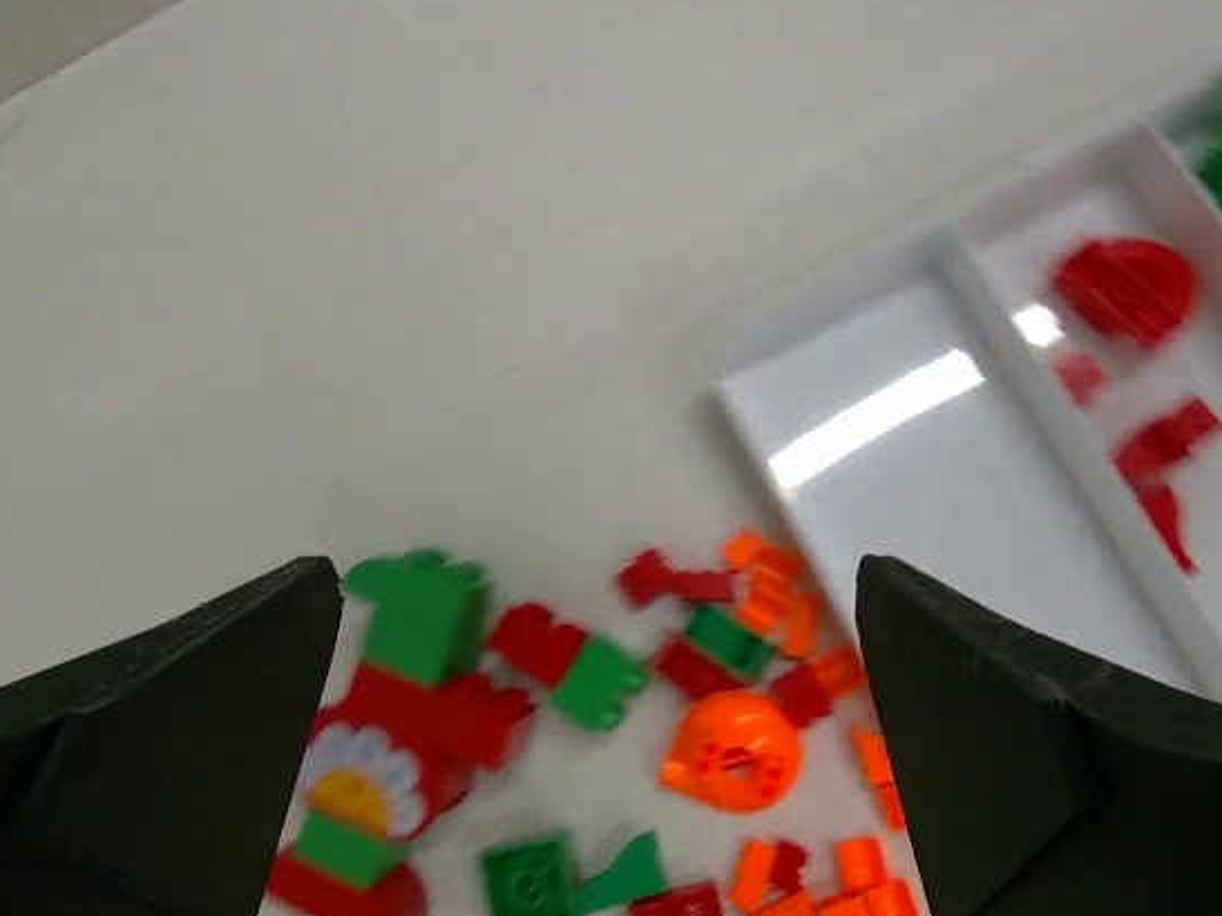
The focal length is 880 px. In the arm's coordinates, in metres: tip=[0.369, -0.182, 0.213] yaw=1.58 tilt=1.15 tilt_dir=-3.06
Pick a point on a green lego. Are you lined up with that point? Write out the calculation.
Green lego: at (532, 879)
Where the gripper would land, going straight down: (688, 648)
Gap right in the picture ≈ -0.059 m
Gap up in the picture ≈ -0.082 m
Picture right, in the arm's axes = (cos(yaw), sin(yaw)) = (cos(1.58), sin(1.58)) = (-0.009, 1.000)
Picture up, in the arm's axes = (-sin(yaw), cos(yaw)) = (-1.000, -0.009)
Move = gap right × picture right + gap up × picture up = -0.059 × (-0.009, 1.000) + (-0.082) × (-1.000, -0.009) = (0.083, -0.058) m
Target = tip + move = (0.369, -0.182) + (0.083, -0.058) = (0.452, -0.240) m
Length of the move = √(0.083² + (-0.058)²) = 0.101 m
Lined up (within 0.02 m)? 0.101 ≥ 0.02, so no
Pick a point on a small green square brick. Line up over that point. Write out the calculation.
Small green square brick: at (354, 856)
Where the gripper would land, going straight down: (688, 648)
Gap right in the picture ≈ -0.120 m
Gap up in the picture ≈ -0.074 m
Picture right, in the arm's axes = (cos(yaw), sin(yaw)) = (cos(1.58), sin(1.58)) = (-0.009, 1.000)
Picture up, in the arm's axes = (-sin(yaw), cos(yaw)) = (-1.000, -0.009)
Move = gap right × picture right + gap up × picture up = -0.120 × (-0.009, 1.000) + (-0.074) × (-1.000, -0.009) = (0.075, -0.119) m
Target = tip + move = (0.369, -0.182) + (0.075, -0.119) = (0.444, -0.301) m
Length of the move = √(0.075² + (-0.119)²) = 0.141 m
Lined up before moving (within 0.02 m)? 0.141 ≥ 0.02, so no
